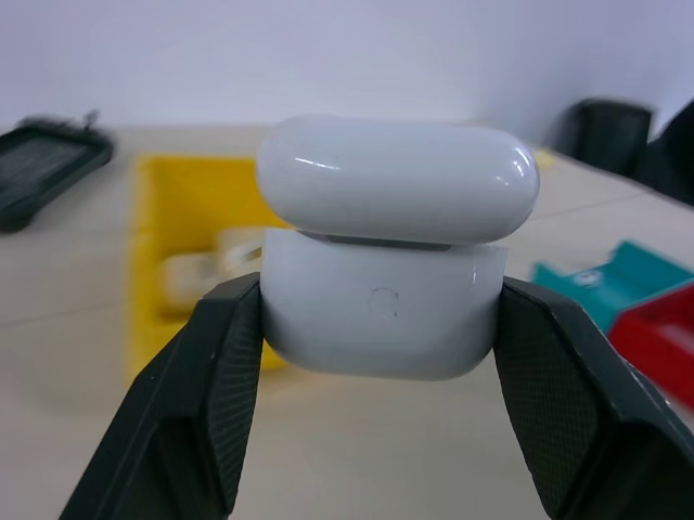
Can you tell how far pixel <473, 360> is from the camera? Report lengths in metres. Approximately 0.087 m
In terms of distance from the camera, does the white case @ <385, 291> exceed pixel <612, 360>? Yes
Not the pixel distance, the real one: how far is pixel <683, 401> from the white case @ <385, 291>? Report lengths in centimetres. Approximately 30.8 cm
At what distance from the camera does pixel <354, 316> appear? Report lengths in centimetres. Approximately 8.4 cm
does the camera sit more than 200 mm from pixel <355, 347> No
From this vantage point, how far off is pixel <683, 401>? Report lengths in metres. Approximately 0.281 m
